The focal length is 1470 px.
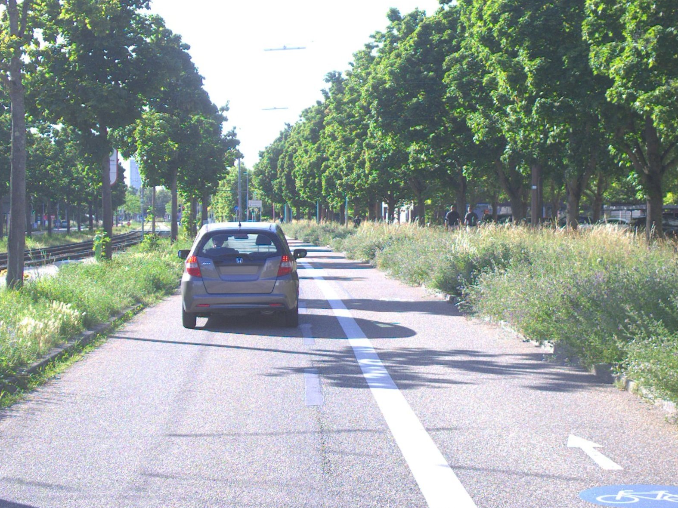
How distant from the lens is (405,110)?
6481 centimetres

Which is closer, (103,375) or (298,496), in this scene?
(298,496)

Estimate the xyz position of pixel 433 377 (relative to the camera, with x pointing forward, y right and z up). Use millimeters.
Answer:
(14380, 918, -1201)

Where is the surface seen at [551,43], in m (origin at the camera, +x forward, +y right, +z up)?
(43.80, 6.30, 6.19)

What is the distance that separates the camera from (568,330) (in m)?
16.5

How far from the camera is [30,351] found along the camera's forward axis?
14.6m

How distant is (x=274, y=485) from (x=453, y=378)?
5.73 m

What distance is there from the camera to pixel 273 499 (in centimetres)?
832

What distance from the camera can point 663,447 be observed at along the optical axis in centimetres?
998

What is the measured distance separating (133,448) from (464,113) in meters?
59.8

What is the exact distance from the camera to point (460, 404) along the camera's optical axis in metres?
12.3

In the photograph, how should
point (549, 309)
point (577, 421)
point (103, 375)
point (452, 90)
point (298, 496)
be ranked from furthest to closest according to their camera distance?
point (452, 90)
point (549, 309)
point (103, 375)
point (577, 421)
point (298, 496)

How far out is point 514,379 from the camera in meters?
14.2

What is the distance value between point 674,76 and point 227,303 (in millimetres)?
16676

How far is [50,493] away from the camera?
28.1ft

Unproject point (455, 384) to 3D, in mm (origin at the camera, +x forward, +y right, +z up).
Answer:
(13778, 1083, -1207)

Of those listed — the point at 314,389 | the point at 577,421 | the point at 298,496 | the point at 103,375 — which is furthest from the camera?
the point at 103,375

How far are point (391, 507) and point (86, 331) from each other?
11095mm

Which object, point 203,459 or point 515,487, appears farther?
point 203,459

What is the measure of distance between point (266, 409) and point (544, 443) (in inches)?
110

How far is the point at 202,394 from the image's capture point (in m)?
13.2

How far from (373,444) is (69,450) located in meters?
2.10

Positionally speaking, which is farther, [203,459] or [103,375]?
[103,375]
